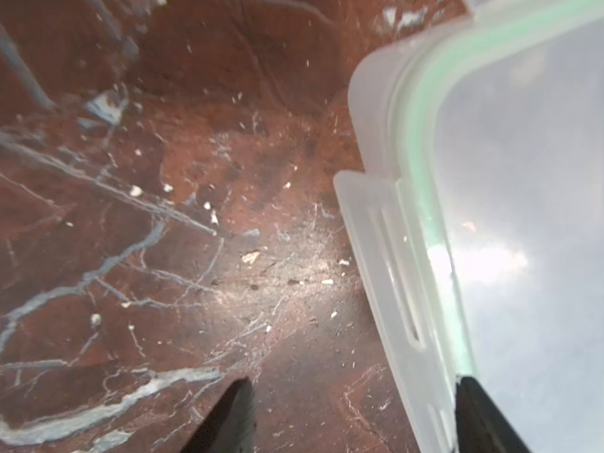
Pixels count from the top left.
Query: Find the gripper displacement, left-right and up-down in the camera view, that aligns it with the lid. [millimetres]
Result: 65 millimetres to the right and 53 millimetres up in the end effector's frame.
Query: What is the forward (approach-axis) distance from the jaw tips to the lid (millimetres)?
Result: Approx. 40 millimetres.
